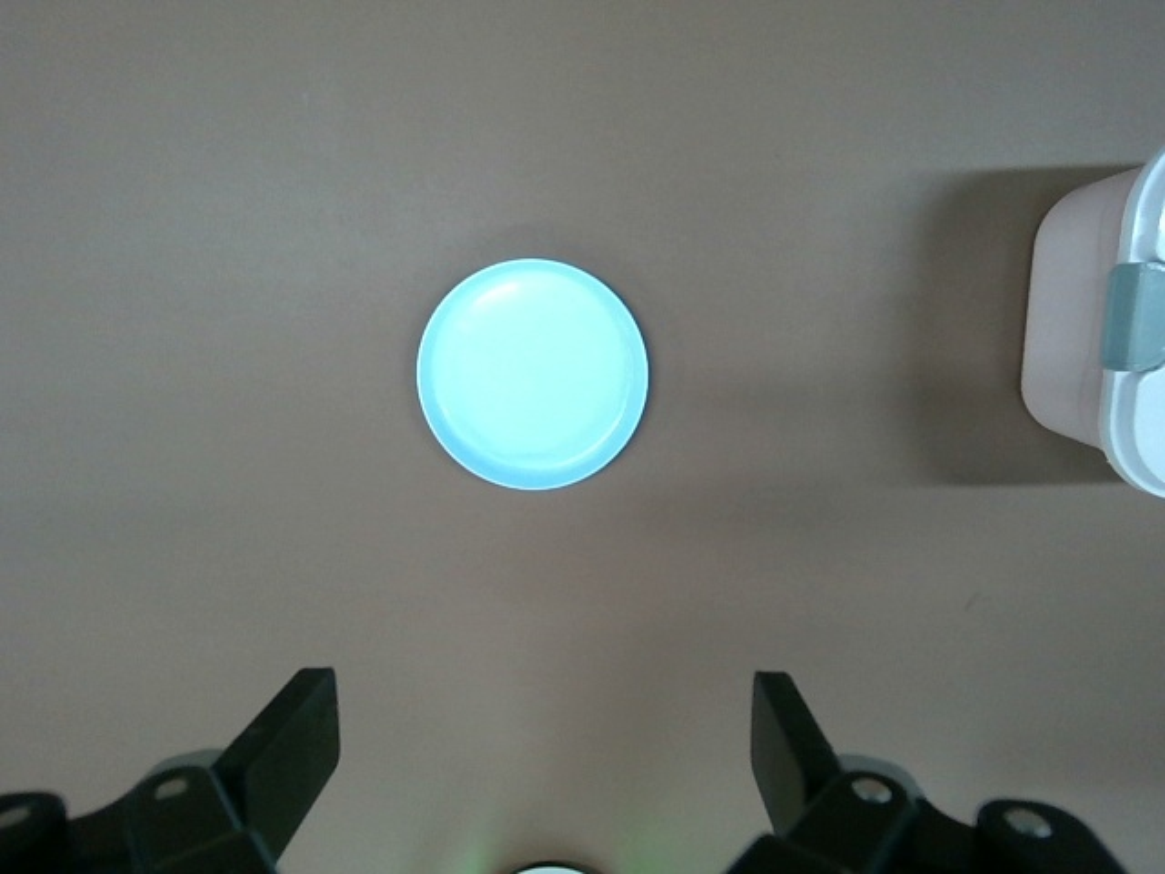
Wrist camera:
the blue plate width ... 186 millimeters
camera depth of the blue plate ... 579 millimeters
